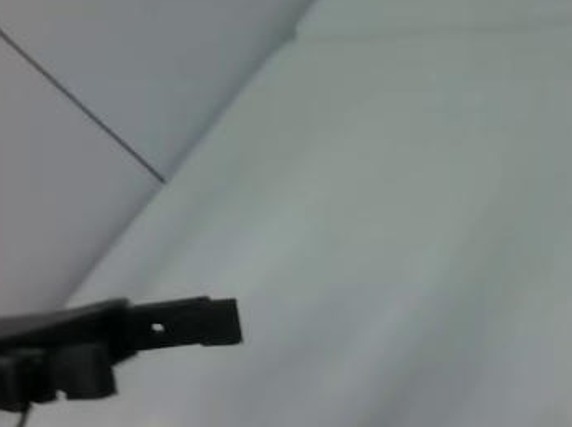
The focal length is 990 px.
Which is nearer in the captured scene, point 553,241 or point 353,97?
point 553,241

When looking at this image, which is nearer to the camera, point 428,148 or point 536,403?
point 536,403

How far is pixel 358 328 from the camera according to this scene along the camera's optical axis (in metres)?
0.567

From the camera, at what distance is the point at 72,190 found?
35.48 inches

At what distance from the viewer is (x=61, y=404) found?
2.533 feet

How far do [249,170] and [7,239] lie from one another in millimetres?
229

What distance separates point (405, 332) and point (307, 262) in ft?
0.446

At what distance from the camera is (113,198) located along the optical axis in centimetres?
92.1

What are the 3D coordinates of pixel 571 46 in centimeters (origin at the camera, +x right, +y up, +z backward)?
(17.6, 10.3, -60.2)

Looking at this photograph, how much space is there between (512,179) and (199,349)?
0.819 ft

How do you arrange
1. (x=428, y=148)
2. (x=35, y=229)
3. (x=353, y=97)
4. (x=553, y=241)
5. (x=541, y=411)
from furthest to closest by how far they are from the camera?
1. (x=35, y=229)
2. (x=353, y=97)
3. (x=428, y=148)
4. (x=553, y=241)
5. (x=541, y=411)

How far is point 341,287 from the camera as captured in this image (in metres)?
0.606

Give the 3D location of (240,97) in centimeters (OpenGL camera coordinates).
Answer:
(-4.4, 11.1, -94.6)

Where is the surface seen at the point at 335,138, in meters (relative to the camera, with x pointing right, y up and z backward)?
(0.037, 0.057, -0.745)

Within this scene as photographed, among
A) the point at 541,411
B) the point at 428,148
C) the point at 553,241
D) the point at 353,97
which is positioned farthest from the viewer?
the point at 353,97

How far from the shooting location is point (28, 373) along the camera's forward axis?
403 mm

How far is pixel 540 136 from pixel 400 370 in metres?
0.160

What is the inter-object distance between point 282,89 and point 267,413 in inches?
15.02

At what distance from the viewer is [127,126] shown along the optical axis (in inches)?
36.09

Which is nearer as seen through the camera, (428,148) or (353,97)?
(428,148)

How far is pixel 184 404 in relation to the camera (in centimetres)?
64.8

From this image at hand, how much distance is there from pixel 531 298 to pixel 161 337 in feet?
0.587

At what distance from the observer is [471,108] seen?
636 millimetres
